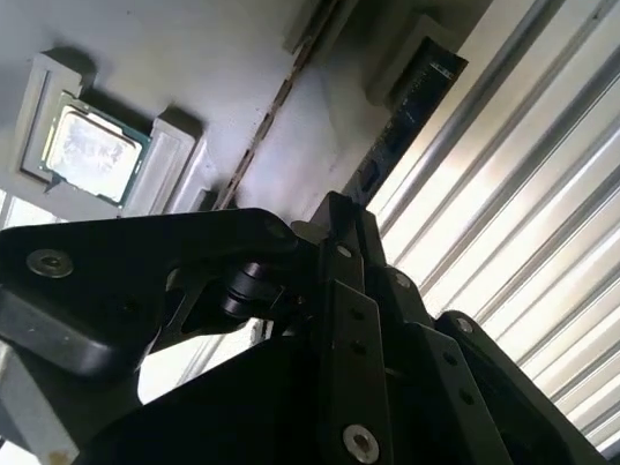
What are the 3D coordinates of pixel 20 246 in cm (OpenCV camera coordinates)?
(-4.7, 0.2, 7.6)

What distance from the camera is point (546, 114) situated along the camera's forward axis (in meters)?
0.192

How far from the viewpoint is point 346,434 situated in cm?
6.2

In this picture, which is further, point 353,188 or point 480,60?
point 480,60

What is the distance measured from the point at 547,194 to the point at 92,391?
0.676 feet

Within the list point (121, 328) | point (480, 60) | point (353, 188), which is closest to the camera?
point (121, 328)

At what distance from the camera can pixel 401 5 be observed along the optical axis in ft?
0.555

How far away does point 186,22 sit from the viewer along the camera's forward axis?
0.575 ft

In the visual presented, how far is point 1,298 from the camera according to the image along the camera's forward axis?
6.7 centimetres

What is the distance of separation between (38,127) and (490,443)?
0.197 metres

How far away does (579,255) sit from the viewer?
0.736ft

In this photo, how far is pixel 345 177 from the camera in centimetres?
20.1

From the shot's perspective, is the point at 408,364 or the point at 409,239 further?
the point at 409,239

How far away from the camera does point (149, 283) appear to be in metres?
0.083

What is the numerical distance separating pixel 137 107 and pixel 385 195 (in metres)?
0.114

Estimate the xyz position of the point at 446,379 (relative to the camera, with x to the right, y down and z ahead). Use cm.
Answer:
(2.4, 2.6, 8.1)

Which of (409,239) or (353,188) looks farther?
(409,239)

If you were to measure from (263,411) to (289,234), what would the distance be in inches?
2.14

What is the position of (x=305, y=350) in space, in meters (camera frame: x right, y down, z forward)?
(-0.001, 0.022, 0.086)

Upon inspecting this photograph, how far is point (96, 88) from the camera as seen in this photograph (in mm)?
189

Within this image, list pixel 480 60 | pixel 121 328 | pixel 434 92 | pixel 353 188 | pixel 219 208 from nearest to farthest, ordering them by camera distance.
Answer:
pixel 121 328, pixel 434 92, pixel 353 188, pixel 480 60, pixel 219 208

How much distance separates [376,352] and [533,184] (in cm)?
16.2

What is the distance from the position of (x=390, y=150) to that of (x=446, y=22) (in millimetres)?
65
